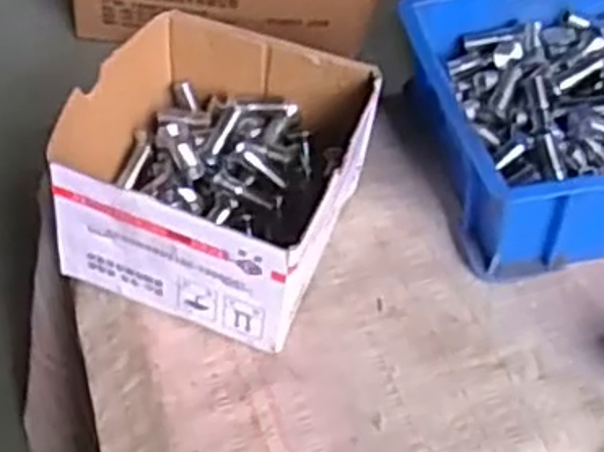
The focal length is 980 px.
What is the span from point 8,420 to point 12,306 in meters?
0.102

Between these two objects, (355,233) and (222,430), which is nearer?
(222,430)

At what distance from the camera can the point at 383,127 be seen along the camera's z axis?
0.607 metres

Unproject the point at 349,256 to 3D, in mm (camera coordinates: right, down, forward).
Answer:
(26, 17, 554)

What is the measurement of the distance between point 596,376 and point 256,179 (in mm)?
201

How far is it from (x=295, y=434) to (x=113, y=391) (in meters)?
0.093

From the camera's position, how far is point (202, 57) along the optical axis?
1.854 feet

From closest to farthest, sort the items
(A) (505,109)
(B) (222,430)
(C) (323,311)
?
1. (B) (222,430)
2. (C) (323,311)
3. (A) (505,109)

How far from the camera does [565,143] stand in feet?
1.822

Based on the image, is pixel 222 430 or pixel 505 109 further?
pixel 505 109

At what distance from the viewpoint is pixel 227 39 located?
1.809ft

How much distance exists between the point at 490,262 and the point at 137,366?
200mm

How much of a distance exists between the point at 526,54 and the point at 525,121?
0.049 meters

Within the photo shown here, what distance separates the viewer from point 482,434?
48.0cm

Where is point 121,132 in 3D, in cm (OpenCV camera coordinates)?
(-10.3, -5.3, 54.6)

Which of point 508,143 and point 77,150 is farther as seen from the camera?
point 508,143

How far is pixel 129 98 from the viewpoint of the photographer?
1.796ft

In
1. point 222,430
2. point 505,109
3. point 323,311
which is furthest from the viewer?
point 505,109

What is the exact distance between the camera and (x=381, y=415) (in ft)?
1.584

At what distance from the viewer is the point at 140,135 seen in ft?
1.839

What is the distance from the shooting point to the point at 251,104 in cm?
55.9

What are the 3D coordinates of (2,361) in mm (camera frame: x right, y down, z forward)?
(-256, 116, 823)

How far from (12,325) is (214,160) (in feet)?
1.274
